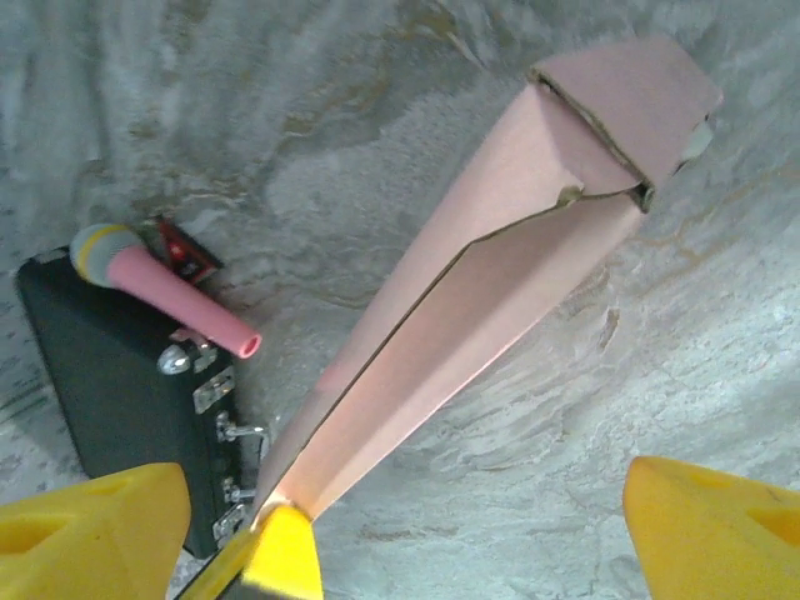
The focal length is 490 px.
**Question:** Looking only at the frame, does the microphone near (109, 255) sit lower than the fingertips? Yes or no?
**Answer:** no

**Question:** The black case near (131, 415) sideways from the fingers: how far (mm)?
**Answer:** left: 238 mm

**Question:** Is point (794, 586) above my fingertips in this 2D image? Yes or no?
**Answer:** no

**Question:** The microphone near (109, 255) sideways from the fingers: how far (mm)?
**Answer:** left: 229 mm

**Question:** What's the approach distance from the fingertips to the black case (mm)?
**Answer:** 274 mm

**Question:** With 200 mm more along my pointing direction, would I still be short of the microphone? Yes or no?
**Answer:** yes

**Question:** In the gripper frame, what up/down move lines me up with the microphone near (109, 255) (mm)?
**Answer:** down: 58 mm

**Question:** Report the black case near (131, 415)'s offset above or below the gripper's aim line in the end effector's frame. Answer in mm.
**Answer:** down: 202 mm

